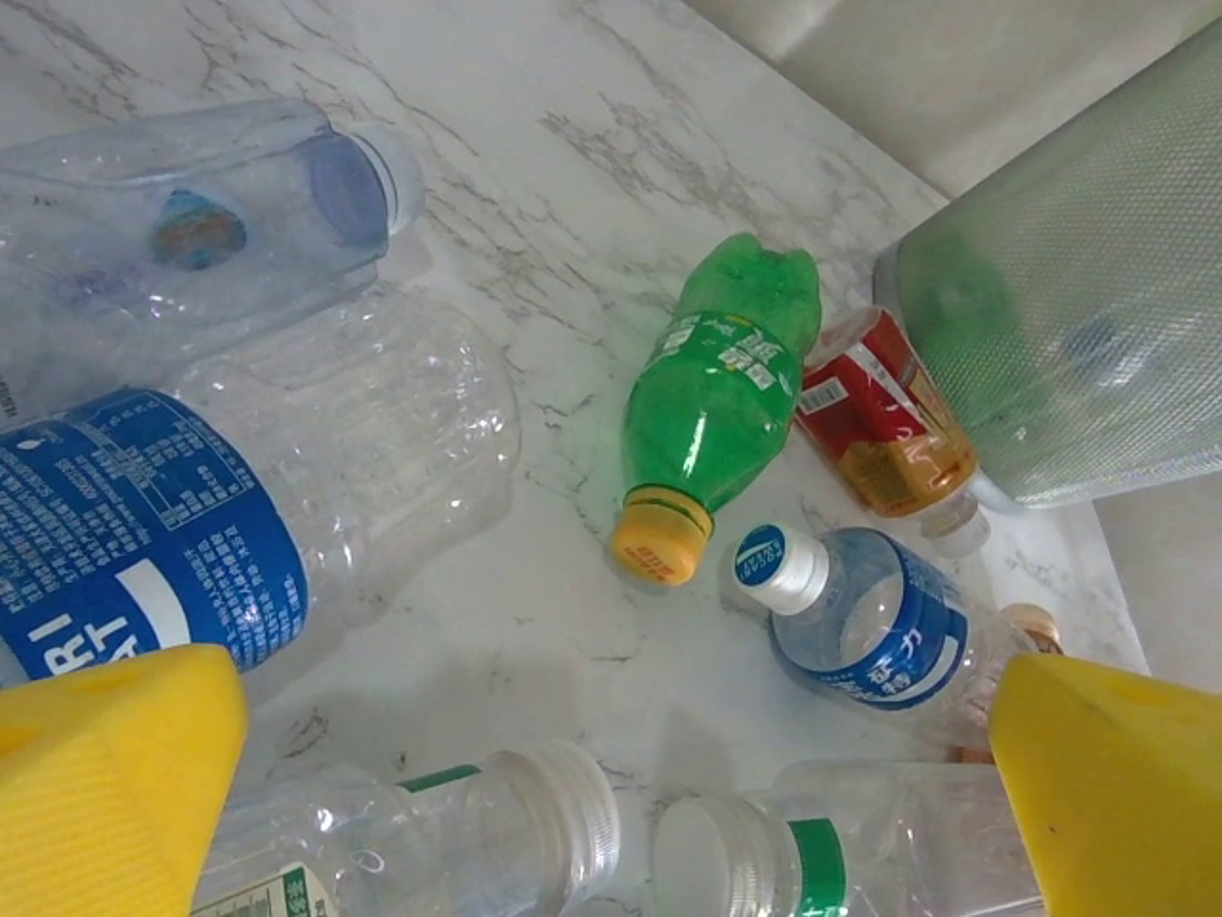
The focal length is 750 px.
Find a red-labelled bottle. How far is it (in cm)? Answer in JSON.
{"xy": [877, 423], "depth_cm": 34.7}
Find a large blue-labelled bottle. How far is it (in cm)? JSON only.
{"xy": [212, 518], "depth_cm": 13.4}
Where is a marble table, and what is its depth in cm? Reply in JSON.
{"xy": [631, 134], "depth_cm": 37.9}
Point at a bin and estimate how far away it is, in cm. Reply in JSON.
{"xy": [1070, 287], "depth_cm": 38.8}
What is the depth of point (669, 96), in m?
0.42
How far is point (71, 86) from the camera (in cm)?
20.9
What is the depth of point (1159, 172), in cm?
36.0
